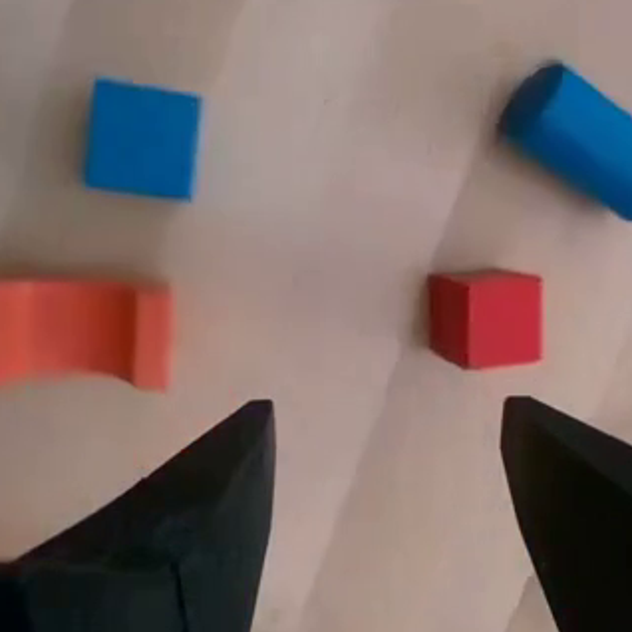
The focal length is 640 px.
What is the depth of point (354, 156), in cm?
22.6
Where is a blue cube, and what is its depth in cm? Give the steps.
Location: (142, 136)
Endpoints: (85, 132), (198, 148)
Size in the image = √((198 - 85)² + (148 - 132)²) = 114 px
True size ≈ 3.1 cm
Distance from the camera = focal length × true size / size in the image = 640 × 3.1 / 114 = 17.4 cm
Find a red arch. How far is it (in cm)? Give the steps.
Location: (56, 330)
Endpoints: (59, 375), (60, 276)
Size in the image = √((60 - 59)² + (375 - 276)²) = 99 px
True size ≈ 3.1 cm
Distance from the camera = focal length × true size / size in the image = 640 × 3.1 / 99 = 20.0 cm
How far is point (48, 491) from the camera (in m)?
0.222
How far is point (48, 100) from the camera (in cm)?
20.0
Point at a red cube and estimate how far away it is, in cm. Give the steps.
Location: (483, 316)
Endpoints: (428, 319), (543, 319)
Size in the image = 543 - 428 = 115 px
True size ≈ 4.1 cm
Distance from the camera = focal length × true size / size in the image = 640 × 4.1 / 115 = 22.8 cm
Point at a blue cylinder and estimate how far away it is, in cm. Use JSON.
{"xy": [593, 140], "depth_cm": 21.7}
